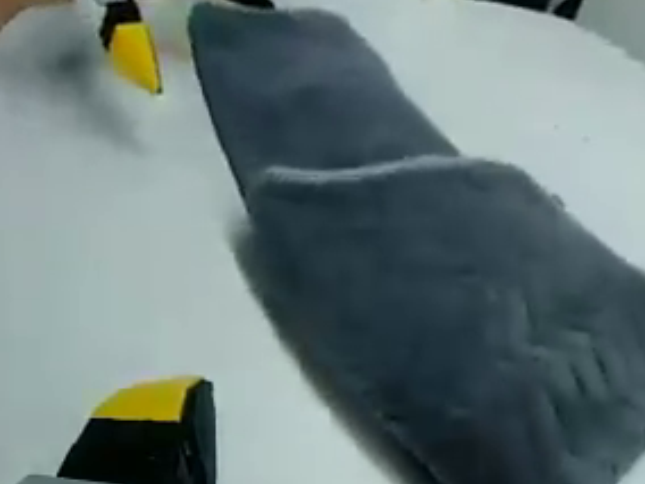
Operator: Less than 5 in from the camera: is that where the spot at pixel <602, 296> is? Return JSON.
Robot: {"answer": false}
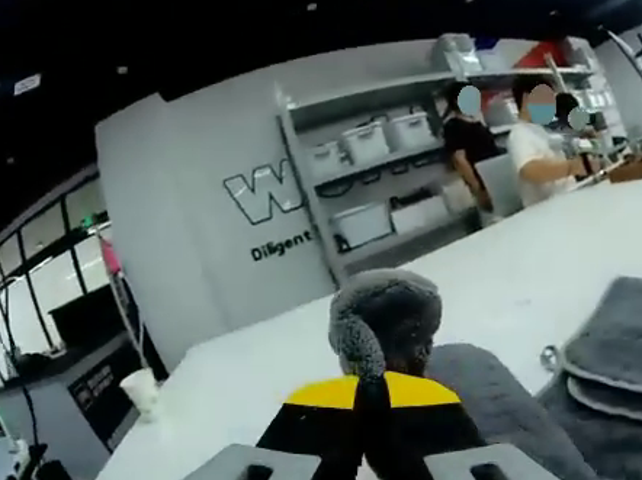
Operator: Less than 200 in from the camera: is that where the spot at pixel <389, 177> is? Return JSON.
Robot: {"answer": true}
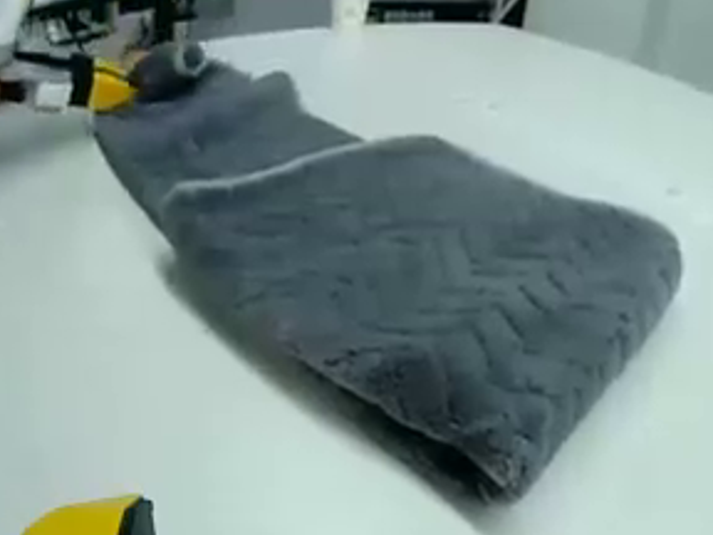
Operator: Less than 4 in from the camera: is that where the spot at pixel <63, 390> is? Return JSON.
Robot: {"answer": false}
